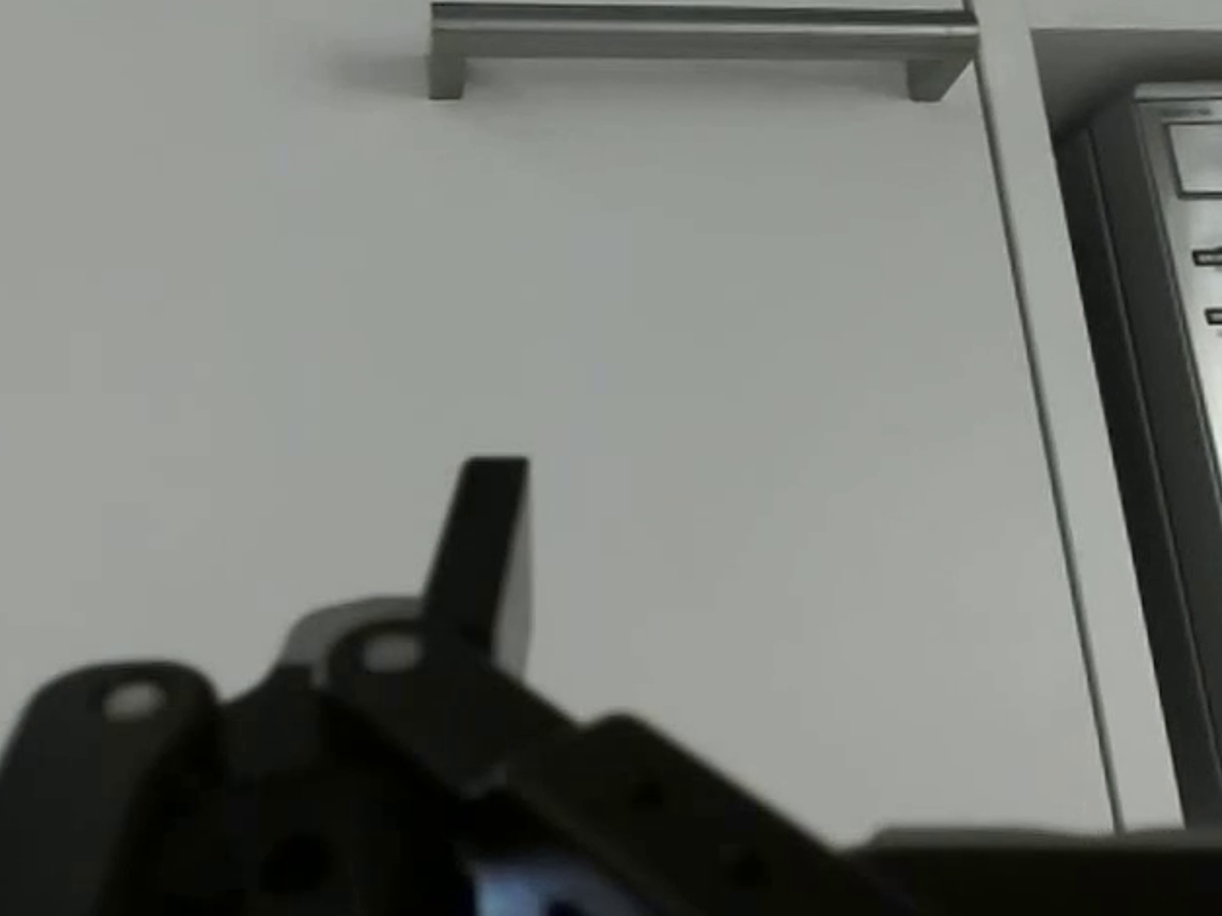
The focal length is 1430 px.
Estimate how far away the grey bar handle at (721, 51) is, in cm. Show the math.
Physical size ~ 18.4 cm
Edges: (431, 50), (975, 52)
Size in the image = sqrt((975 - 431)**2 + (52 - 50)**2) = 544 px
Depth = focal length * physical size / size in the image = 1430 * 18.4 / 544 = 48.4 cm
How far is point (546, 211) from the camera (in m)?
0.458
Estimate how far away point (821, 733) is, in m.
0.419
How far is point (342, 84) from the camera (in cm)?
45.8
